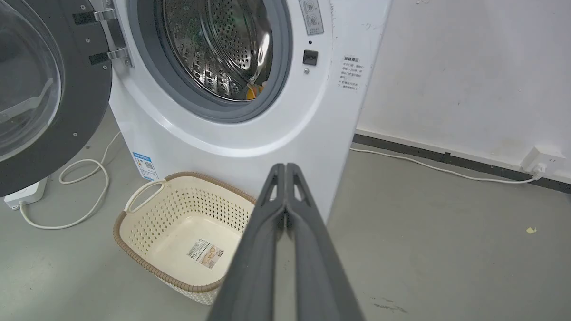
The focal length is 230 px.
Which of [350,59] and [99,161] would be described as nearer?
[350,59]

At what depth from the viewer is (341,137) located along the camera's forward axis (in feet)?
1.38

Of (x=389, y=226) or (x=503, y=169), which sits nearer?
(x=389, y=226)

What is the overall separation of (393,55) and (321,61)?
0.56 m

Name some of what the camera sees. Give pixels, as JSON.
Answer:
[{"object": "white power strip", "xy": [22, 194]}]

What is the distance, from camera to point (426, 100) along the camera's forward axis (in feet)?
2.75

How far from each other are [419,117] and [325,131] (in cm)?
64.3

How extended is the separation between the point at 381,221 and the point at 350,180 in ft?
0.61

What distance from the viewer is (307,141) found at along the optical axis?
0.45 metres

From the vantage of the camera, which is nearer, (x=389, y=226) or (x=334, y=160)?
(x=334, y=160)

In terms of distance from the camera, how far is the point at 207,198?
649 millimetres

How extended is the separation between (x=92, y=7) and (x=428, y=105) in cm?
99.6

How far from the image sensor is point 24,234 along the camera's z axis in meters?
0.61

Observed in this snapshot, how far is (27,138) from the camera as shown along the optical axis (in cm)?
34.6

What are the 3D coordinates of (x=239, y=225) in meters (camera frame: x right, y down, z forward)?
(-0.129, 0.181, 0.644)

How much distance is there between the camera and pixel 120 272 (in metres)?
0.56

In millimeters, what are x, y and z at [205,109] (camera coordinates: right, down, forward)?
(-181, -115, 517)

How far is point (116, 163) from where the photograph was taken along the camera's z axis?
0.86 m
